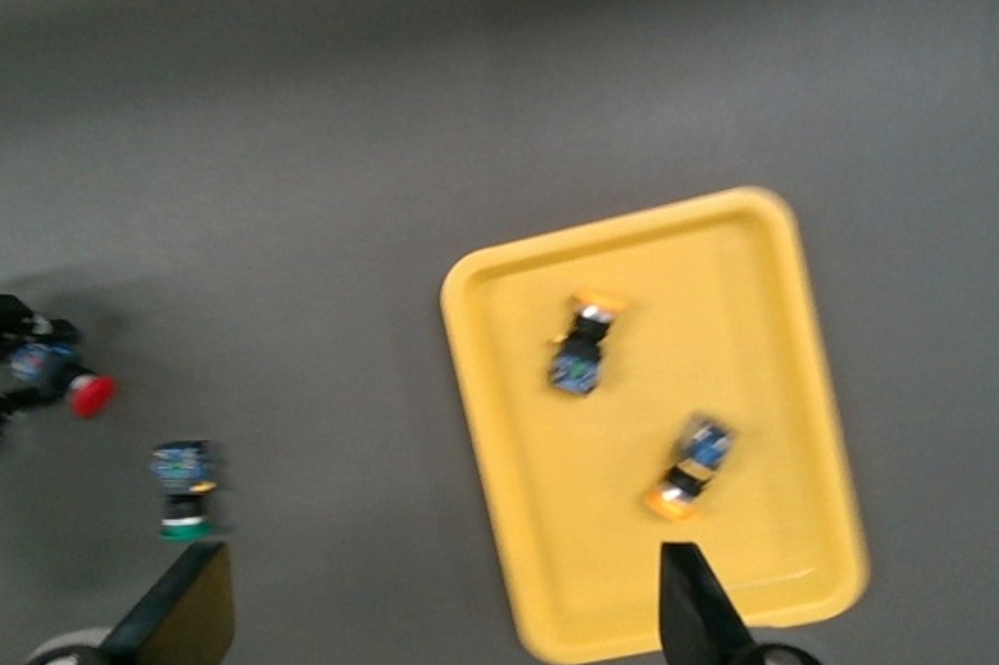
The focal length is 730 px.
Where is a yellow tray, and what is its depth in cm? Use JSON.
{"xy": [714, 335], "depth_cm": 56.6}
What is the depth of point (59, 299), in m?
0.62
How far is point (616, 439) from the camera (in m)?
0.58
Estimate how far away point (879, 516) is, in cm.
56.7
